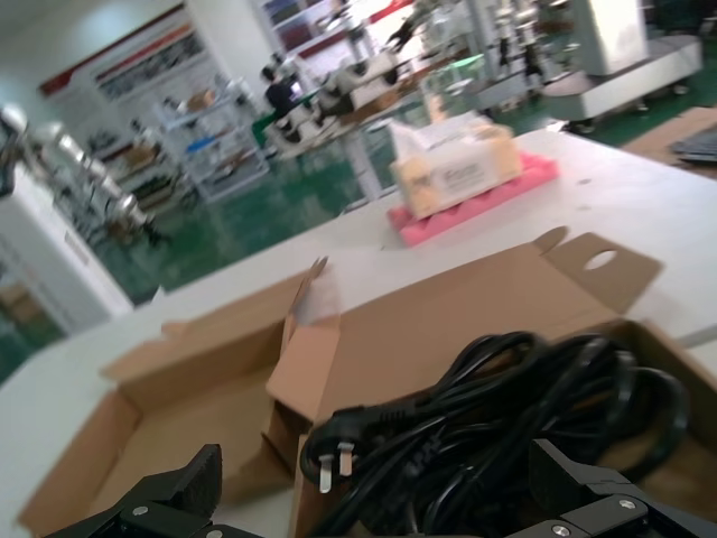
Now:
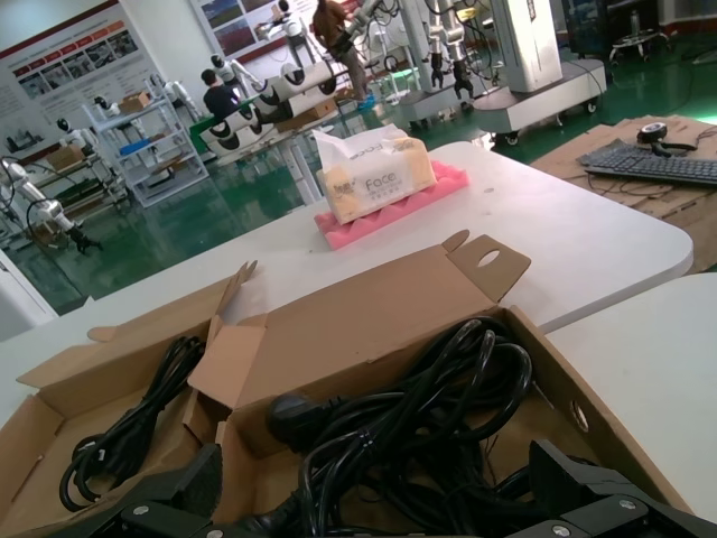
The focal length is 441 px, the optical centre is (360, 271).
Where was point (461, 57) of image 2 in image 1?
[532, 41]
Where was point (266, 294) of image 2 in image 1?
[338, 292]
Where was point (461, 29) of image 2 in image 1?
[532, 11]
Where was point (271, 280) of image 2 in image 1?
[343, 278]
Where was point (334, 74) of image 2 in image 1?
[395, 65]
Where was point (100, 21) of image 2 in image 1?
[171, 24]
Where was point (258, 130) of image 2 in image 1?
[320, 124]
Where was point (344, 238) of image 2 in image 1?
[420, 234]
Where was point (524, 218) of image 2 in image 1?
[633, 212]
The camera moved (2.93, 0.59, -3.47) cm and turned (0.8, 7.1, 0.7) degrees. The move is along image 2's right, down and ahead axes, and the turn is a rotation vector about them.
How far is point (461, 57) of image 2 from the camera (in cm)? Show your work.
Match in image 1: (532, 41)
Lens distortion: small
Without the rotation = (532, 41) rotated by (-0.8, -7.1, -0.7) degrees = (468, 56)
Shift in x = 468 - 461 = 7 px, too small to triangulate
Estimated depth ≈ 219.4 cm
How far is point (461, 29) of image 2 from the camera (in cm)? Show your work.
Match in image 1: (532, 11)
Lens distortion: small
Without the rotation = (532, 11) rotated by (-0.8, -7.1, -0.7) degrees = (468, 27)
Shift in x = 468 - 461 = 7 px, too small to triangulate
Estimated depth ≈ 216.5 cm
